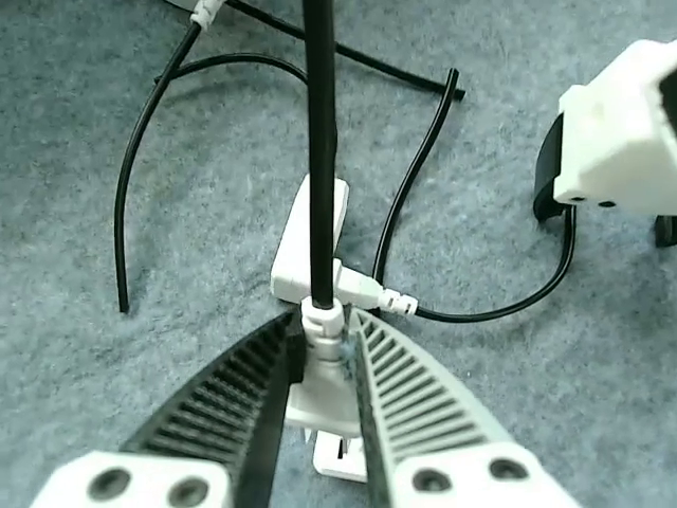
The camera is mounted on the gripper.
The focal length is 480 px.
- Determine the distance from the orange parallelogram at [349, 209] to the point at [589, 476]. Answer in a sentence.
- I can't see the orange parallelogram here.
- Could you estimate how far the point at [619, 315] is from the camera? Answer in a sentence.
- The z-distance from the camera to the point at [619, 315] is 0.209 m.
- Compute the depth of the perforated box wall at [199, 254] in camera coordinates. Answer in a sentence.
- I can't find the perforated box wall in this picture.
